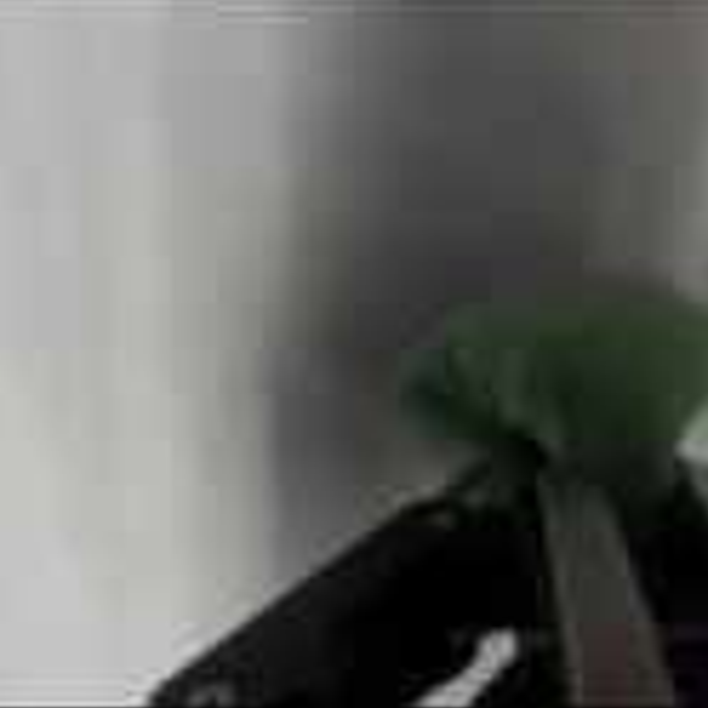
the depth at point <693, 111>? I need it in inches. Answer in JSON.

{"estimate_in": 6.6}

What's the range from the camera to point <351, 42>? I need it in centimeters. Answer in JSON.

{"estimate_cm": 17.1}

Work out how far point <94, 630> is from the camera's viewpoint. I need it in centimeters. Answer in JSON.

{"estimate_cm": 22.9}

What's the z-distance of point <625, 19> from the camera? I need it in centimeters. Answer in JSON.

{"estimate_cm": 16.4}

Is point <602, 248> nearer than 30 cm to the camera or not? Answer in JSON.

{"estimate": true}

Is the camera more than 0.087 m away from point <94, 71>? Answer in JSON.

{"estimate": true}

